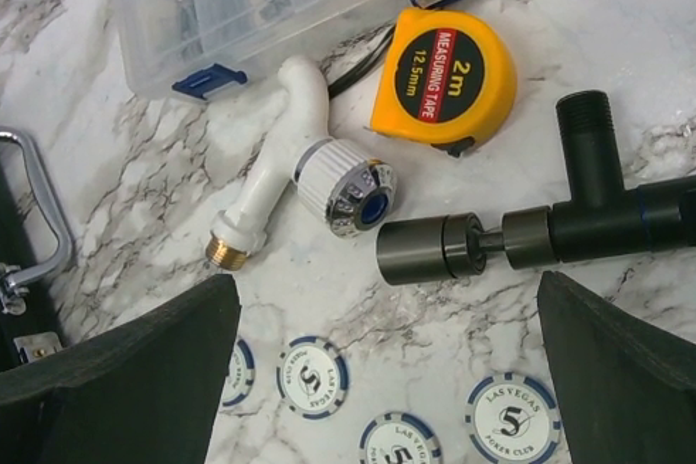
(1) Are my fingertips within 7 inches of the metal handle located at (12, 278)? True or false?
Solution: False
